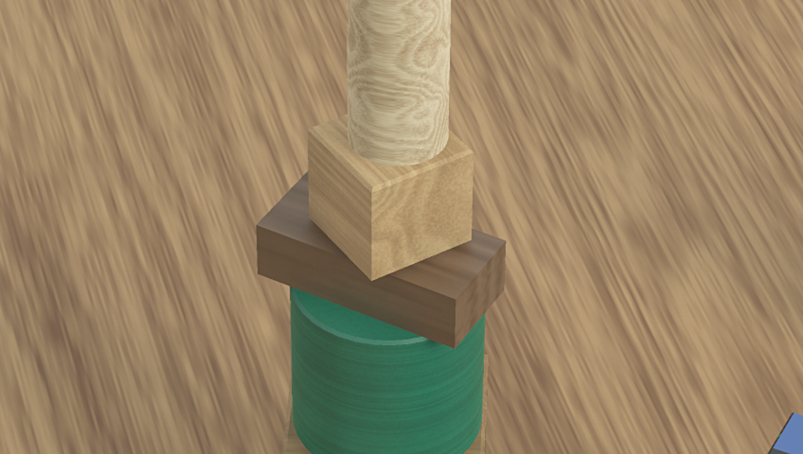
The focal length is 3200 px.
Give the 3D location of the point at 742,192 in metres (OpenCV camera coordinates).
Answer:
(0.123, -0.012, 1.148)

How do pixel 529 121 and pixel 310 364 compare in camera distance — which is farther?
pixel 529 121

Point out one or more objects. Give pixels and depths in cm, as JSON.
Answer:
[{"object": "block", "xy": [388, 200], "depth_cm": 88.6}]

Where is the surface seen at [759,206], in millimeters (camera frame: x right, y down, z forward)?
(128, -7, 1142)

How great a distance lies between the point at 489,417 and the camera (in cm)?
105.6

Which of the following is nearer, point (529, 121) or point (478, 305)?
point (478, 305)

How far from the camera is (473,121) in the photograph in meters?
1.18

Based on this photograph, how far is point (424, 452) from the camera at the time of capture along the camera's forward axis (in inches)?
37.03

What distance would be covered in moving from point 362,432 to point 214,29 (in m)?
0.33

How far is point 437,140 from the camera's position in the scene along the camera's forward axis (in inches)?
35.00

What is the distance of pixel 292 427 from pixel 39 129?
0.829 ft

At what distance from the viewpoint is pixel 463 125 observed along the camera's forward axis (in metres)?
1.18

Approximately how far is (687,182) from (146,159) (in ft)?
0.64

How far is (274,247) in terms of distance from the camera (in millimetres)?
923

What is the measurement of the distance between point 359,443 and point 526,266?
194 mm

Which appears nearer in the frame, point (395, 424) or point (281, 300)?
point (395, 424)

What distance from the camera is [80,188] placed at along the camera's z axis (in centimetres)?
114.7

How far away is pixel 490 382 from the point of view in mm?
1069
